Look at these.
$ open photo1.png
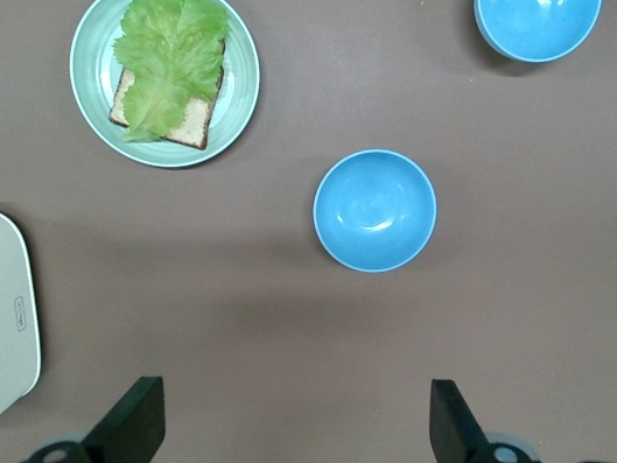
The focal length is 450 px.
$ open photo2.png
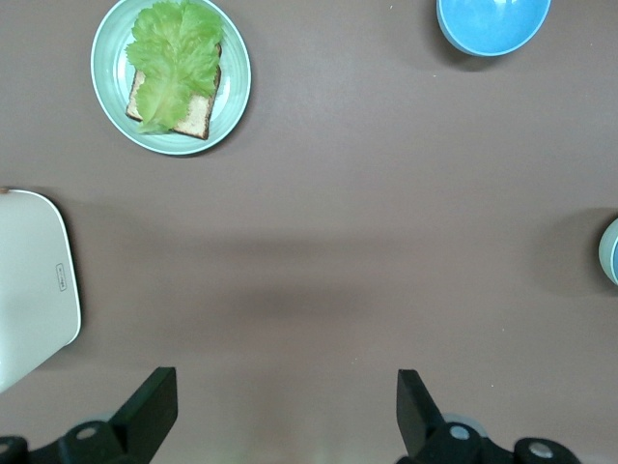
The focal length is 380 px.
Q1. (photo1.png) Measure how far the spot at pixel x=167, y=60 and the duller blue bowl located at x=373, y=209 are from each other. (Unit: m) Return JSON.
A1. {"value_m": 0.278}

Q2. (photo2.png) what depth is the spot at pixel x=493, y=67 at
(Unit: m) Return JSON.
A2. {"value_m": 0.503}

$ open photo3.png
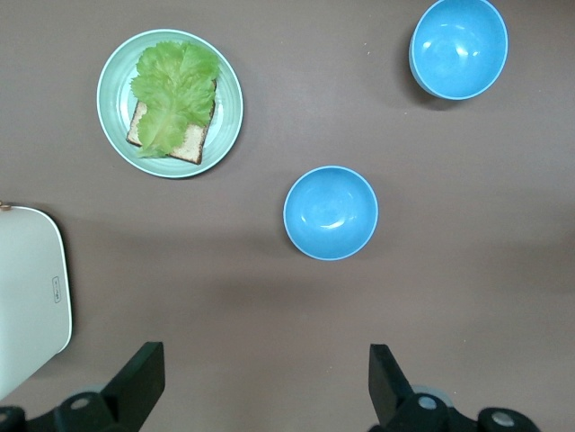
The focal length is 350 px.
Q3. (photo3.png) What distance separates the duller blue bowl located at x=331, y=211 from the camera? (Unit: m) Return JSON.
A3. {"value_m": 0.532}

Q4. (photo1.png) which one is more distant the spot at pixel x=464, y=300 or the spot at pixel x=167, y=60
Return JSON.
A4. {"value": "spot at pixel x=464, y=300"}

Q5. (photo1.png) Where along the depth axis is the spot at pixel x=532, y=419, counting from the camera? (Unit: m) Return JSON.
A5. {"value_m": 0.596}

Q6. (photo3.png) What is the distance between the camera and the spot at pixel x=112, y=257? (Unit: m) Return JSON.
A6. {"value_m": 0.535}

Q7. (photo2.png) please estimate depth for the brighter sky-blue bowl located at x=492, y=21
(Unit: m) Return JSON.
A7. {"value_m": 0.482}

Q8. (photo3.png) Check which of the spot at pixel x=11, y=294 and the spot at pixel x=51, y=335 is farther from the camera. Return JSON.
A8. {"value": "spot at pixel x=51, y=335"}

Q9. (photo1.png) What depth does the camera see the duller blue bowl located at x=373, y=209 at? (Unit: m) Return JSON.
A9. {"value_m": 0.529}

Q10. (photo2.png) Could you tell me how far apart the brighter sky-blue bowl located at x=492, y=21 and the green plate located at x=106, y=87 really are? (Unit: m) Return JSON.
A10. {"value_m": 0.506}

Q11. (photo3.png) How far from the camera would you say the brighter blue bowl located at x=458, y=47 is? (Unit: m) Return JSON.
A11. {"value_m": 0.509}

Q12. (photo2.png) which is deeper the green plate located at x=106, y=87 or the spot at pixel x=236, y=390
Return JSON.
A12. {"value": "spot at pixel x=236, y=390"}

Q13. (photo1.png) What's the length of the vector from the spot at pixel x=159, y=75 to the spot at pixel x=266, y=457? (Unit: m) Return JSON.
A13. {"value_m": 0.486}

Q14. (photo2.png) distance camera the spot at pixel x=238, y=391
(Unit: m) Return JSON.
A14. {"value_m": 0.595}

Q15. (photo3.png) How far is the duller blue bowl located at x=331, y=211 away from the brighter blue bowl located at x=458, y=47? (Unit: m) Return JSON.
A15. {"value_m": 0.307}

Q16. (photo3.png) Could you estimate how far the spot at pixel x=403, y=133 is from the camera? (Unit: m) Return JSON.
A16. {"value_m": 0.533}

